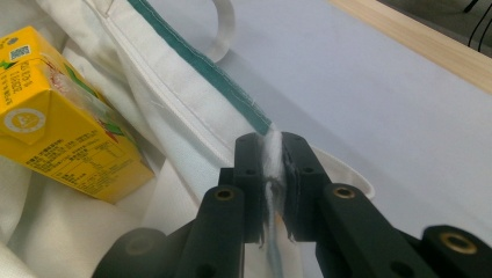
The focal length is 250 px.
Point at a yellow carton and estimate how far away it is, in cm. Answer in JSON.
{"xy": [65, 137], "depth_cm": 13.1}
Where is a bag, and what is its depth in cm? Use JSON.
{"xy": [188, 111], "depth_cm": 12.2}
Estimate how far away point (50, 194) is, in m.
0.177
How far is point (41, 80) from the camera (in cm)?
11.3
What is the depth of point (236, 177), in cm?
7.6
